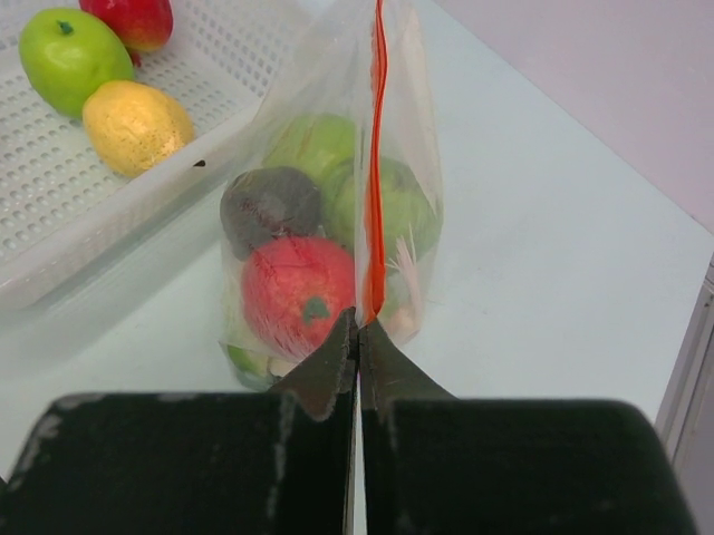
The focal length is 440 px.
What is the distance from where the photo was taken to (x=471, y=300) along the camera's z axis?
0.424 meters

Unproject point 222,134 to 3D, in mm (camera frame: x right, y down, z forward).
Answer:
(-92, -87, 295)

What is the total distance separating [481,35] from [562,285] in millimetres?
394

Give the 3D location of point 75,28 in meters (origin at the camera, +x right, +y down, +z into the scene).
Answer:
(-0.213, -0.177, 0.328)

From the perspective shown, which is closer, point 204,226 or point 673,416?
point 204,226

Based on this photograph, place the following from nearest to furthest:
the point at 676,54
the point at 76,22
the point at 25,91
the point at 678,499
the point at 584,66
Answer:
the point at 678,499 < the point at 76,22 < the point at 25,91 < the point at 676,54 < the point at 584,66

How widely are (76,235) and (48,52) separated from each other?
173mm

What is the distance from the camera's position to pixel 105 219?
253 mm

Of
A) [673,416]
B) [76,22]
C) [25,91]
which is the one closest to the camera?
[76,22]

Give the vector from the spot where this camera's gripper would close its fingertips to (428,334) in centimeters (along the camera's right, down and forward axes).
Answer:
(6.4, 4.7, 24.4)

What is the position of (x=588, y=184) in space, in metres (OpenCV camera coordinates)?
(0.294, -0.101, 0.554)

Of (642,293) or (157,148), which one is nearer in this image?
(157,148)

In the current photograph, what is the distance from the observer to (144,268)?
0.343m

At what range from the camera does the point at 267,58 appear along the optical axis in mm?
398

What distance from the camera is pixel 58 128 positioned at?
1.190ft

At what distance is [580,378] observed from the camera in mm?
423

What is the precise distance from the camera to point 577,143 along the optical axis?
0.585 m

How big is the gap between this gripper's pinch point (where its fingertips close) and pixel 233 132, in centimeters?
20.2

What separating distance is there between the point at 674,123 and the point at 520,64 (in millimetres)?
215

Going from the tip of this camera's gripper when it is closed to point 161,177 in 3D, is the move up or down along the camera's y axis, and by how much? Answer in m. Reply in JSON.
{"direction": "up", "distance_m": 0.071}

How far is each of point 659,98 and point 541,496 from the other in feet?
2.207

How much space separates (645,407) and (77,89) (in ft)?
1.928

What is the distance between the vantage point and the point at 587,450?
32 millimetres

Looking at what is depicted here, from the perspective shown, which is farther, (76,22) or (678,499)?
(76,22)

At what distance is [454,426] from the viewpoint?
0.034 metres

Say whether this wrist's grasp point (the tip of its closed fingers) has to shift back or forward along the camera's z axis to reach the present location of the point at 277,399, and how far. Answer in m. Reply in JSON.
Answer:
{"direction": "back", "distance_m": 0.113}

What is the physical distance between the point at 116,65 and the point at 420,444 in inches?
15.94
